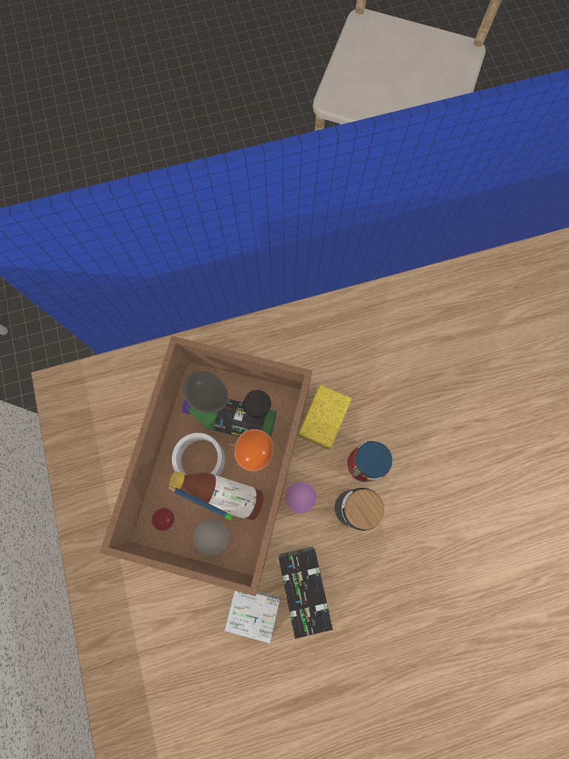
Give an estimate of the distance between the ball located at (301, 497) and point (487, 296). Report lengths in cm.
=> 57.4 cm
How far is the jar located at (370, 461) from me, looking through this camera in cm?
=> 82.7 cm
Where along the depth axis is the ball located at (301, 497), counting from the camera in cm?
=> 85.8 cm
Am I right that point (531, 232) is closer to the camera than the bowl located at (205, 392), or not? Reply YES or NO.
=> NO
